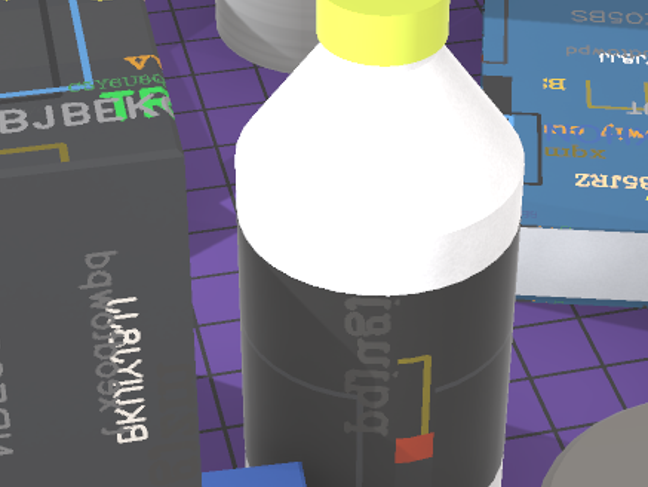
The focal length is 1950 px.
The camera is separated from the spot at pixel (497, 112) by 46 cm.
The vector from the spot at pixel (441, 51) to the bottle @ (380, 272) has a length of 5 cm.
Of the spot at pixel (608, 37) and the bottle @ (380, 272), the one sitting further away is the spot at pixel (608, 37).
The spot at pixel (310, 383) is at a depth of 47 cm.
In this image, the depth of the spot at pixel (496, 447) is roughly 50 cm.
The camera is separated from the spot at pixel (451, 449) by 48 cm.
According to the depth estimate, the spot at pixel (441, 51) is 44 cm from the camera.
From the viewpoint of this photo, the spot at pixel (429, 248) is 44 cm away.
